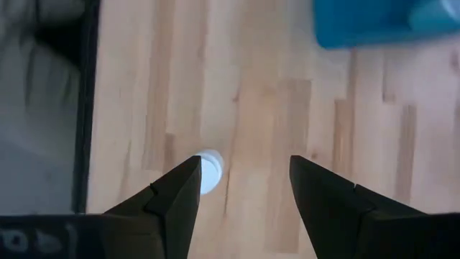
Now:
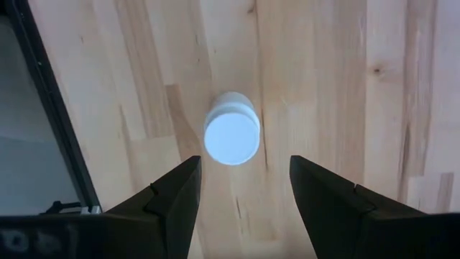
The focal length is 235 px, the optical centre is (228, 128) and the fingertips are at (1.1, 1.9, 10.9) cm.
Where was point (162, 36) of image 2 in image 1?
[173, 102]
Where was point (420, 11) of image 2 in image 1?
[343, 126]
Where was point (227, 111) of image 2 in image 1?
[205, 158]
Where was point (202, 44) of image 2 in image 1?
[198, 115]
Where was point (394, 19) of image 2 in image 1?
[327, 126]
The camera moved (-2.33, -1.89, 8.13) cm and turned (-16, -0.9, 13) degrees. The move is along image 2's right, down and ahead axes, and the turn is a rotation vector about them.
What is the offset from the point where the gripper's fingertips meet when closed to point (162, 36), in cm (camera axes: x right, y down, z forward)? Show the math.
Match in image 1: (173, 102)
Lens distortion: small, but the shift is too small to rely on once the turn is undone
Depth ≈ 19.9 cm
Right of the camera = (x - centre x) × depth / focal length = (162 - 228) × 19.9 / 235 = -5.6 cm
Down from the camera = (y - centre y) × depth / focal length = (36 - 128) × 19.9 / 235 = -7.8 cm
From the fingertips = (right, down, depth) - fingertips = (-5.6, -7.8, 19.9) - (1.1, 1.9, 10.9) = (-6.7, -9.7, 9.0) cm
Between the fingers? no
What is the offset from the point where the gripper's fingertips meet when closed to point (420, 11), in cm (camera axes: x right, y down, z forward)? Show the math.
Match in image 1: (343, 126)
Lens distortion: small
Without the rotation = (343, 126) rotated by (16, 0.9, -13) degrees = (343, 30)
Disparity in x = 343 - 420 = -77 px
Pixels from centre = 343 - 228 = 115 px
Depth = (focal length × move right - pixels from centre × move ahead) / disparity = (235 × (-2.33) - 115 × 8.13) / (-77) = (-547.55 - 934.95) / (-77) = -1482.5 / (-77) = 19.3 cm
Right of the camera ≈ 16.1 cm
Down from the camera ≈ -9.8 cm
From the fingertips = (right, down, depth) - fingertips = (16.1, -9.8, 19.3) - (1.1, 1.9, 10.9) = (15.0, -11.7, 8.4) cm
Between the fingers? no
